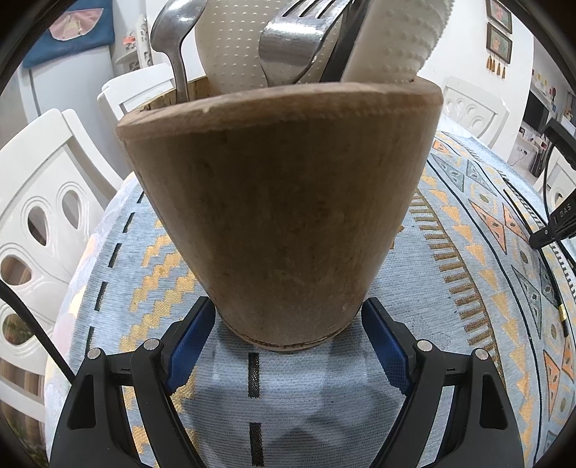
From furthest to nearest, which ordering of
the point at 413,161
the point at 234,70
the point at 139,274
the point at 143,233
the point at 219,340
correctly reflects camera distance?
the point at 143,233, the point at 139,274, the point at 219,340, the point at 234,70, the point at 413,161

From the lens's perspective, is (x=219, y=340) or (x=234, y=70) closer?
(x=234, y=70)

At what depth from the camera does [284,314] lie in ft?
0.249

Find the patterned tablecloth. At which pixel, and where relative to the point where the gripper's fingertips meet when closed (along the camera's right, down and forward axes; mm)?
(450,259), offset (136, -19, 16)

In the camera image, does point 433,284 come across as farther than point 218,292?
Yes

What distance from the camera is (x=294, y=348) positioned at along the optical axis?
0.108 metres

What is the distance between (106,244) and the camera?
0.163 metres

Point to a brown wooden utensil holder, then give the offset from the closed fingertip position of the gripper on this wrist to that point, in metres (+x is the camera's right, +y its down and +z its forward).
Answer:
(281, 216), offset (-0.001, -0.039, -0.088)

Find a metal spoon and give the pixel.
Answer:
(173,40)

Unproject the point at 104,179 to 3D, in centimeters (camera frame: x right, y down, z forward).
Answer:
(-27.7, -9.3, 24.6)

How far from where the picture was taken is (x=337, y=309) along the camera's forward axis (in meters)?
0.083

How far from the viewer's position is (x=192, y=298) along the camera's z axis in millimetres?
139

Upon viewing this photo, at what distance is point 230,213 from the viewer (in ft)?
0.138

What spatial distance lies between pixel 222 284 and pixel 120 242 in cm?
16.8

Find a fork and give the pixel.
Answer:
(299,40)

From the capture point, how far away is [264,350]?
115 mm

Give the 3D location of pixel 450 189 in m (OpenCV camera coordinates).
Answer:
(0.203, -0.063, 0.213)

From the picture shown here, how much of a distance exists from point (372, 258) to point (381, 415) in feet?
0.305

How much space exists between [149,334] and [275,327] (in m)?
0.096

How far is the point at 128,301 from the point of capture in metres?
0.133

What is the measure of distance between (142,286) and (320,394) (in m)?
0.144
